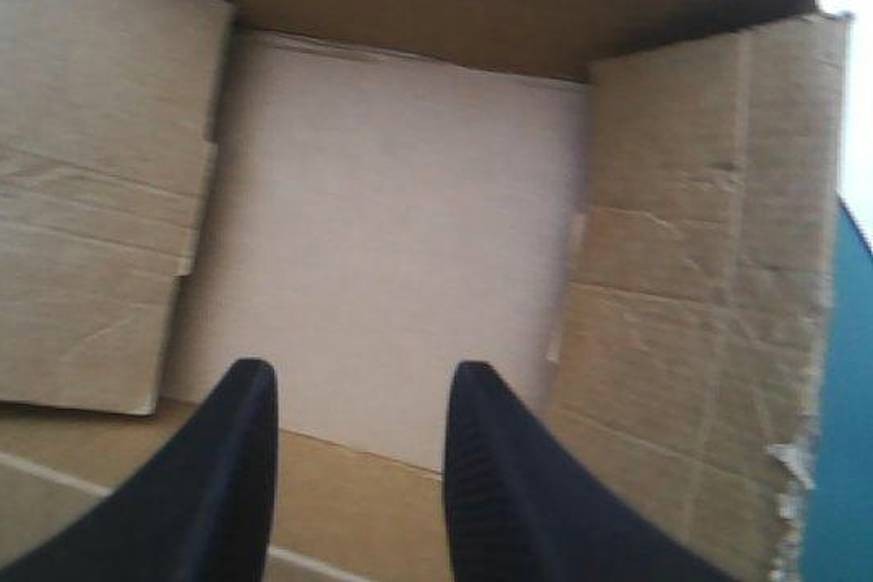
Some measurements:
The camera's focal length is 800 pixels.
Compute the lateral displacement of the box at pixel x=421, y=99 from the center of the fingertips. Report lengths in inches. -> 1.1 inches right to line up with the box at pixel x=421, y=99.
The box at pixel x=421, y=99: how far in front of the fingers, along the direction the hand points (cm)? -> 24.3 centimetres forward.
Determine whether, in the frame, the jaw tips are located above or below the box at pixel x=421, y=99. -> In the frame, the jaw tips are below the box at pixel x=421, y=99.
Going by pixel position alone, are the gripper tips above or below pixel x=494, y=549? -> In the image, the gripper tips are above pixel x=494, y=549.
